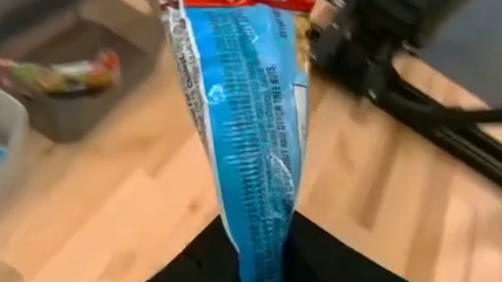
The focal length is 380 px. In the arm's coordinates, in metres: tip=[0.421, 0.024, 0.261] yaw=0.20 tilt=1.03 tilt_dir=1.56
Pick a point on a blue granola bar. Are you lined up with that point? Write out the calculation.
Blue granola bar: pixel (241, 118)
Spot straight below the gripper: (260, 223)
Error right in the picture ≈ -0.018 m
Error up in the picture ≈ 0.006 m
Picture right, in the arm's axes = (cos(yaw), sin(yaw)) = (cos(0.20), sin(0.20)) = (0.980, 0.199)
Picture up, in the arm's axes = (-sin(yaw), cos(yaw)) = (-0.199, 0.980)
Move = error right × picture right + error up × picture up = -0.018 × (0.980, 0.199) + 0.006 × (-0.199, 0.980) = (-0.019, 0.002) m
New position = tip + move = (0.421, 0.024) + (-0.019, 0.002) = (0.402, 0.026) m
Distance to move = √((-0.019)² + 0.002²) = 0.019 m
Lined up (within 0.02 m)? 0.019 < 0.02, so yes
